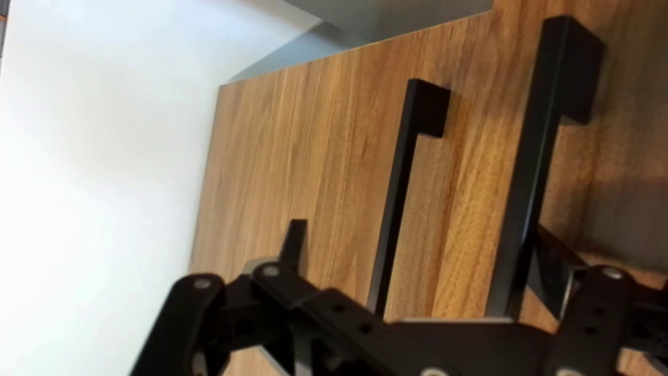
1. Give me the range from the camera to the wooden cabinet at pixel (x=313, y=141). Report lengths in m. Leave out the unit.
0.417
